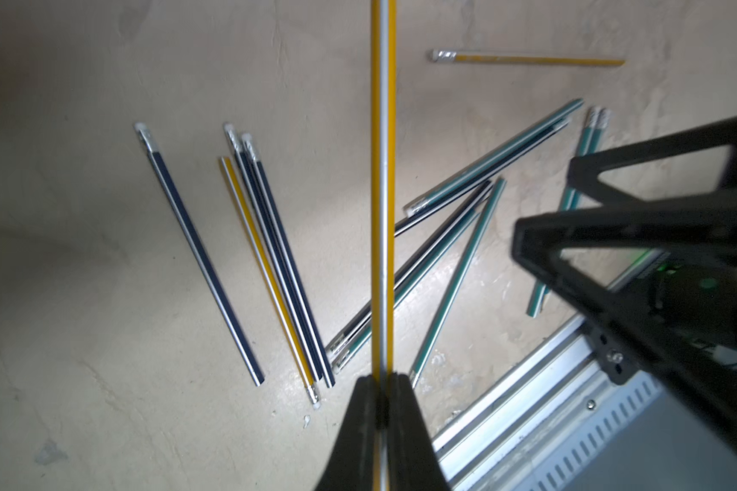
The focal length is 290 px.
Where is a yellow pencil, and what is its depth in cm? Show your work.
Location: (240, 201)
Opposite edges: (223, 157), (318, 406)
Size in the image = sqrt((318 - 223)^2 + (406 - 157)^2) = 267 px
True size: about 18.4 cm
Distance from the camera = focal length * true size / size in the image = 290 * 18.4 / 267 = 20.0 cm
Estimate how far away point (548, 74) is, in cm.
24.7
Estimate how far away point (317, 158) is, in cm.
20.9
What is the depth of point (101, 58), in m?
0.175
